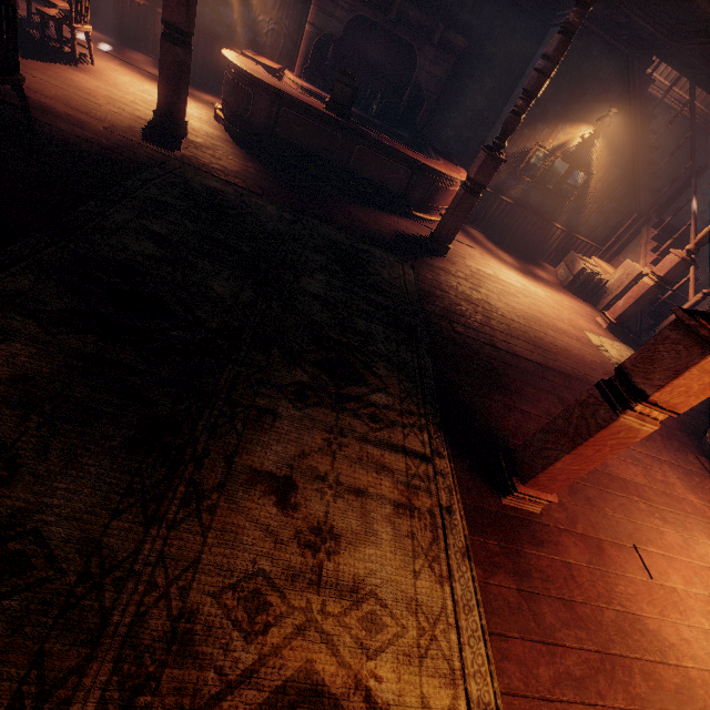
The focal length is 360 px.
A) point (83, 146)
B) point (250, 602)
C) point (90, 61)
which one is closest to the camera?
point (250, 602)

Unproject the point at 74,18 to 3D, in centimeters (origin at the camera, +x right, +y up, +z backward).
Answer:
(-411, 495, -521)

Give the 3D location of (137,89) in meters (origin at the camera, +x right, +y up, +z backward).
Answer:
(-3.61, 4.41, -5.89)

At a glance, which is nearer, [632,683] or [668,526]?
[632,683]

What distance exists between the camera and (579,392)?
4.52m

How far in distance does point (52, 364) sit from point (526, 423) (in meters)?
3.78

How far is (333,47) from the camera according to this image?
725 centimetres

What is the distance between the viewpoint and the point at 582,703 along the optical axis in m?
1.87

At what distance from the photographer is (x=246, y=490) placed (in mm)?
1922

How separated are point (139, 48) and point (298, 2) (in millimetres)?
3581

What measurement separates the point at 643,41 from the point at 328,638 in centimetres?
960

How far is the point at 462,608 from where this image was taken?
1950 millimetres

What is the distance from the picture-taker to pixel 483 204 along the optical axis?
324 inches

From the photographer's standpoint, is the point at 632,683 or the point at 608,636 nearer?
the point at 632,683

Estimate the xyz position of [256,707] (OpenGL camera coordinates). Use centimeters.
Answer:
(-38, -135, -136)

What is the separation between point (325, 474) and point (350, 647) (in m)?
0.84

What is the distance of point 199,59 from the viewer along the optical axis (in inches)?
304

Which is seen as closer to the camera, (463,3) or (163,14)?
(163,14)

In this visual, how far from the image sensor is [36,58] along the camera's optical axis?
5.09m

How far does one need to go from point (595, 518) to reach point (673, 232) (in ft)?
28.4

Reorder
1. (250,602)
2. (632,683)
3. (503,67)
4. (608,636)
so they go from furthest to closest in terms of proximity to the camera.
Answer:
(503,67)
(608,636)
(632,683)
(250,602)

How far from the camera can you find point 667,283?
20.9ft

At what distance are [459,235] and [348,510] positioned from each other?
270 inches
